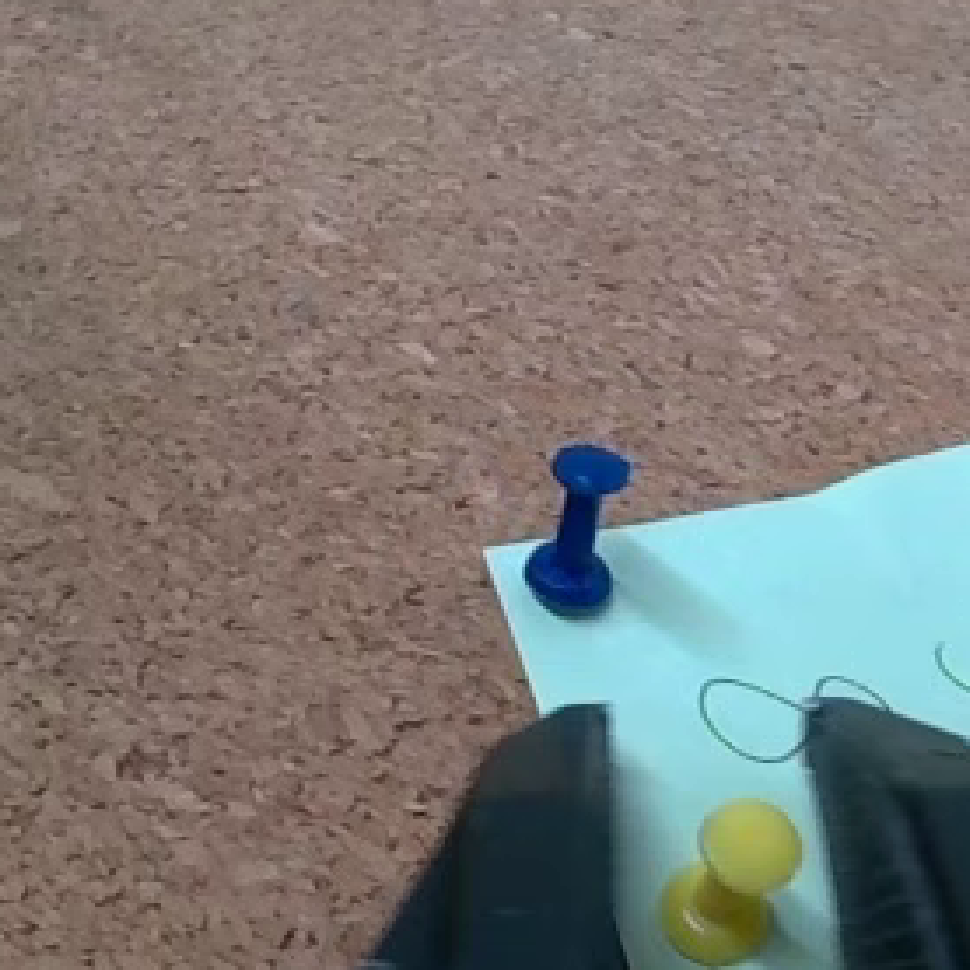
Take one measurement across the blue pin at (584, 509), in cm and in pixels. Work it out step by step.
Real size: about 1.5 cm
Edges: (558, 615), (601, 445)
Apparent size = sqrt((601 - 558)^2 + (615 - 445)^2) = 175 px
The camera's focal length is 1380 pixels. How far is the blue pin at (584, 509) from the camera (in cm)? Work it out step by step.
Distance = focal length * real size / apparent size = 1380 * 1.5 / 175 = 11.8 cm
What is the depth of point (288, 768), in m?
0.107
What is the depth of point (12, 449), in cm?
13.1
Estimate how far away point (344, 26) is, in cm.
19.3
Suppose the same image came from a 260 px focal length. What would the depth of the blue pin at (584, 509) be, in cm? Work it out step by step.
Distance = focal length * real size / apparent size = 260 * 1.5 / 175 = 2.2 cm
